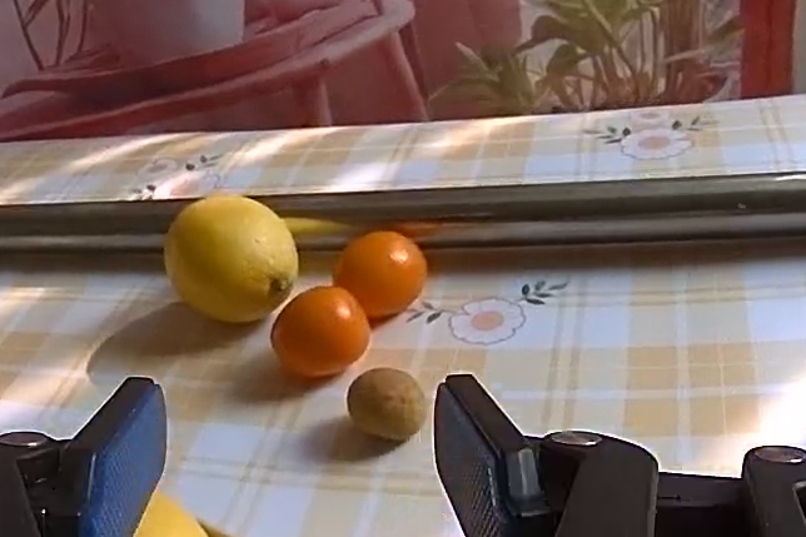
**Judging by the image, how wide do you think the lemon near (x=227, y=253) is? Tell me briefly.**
Around 5.9 cm, I'd say.

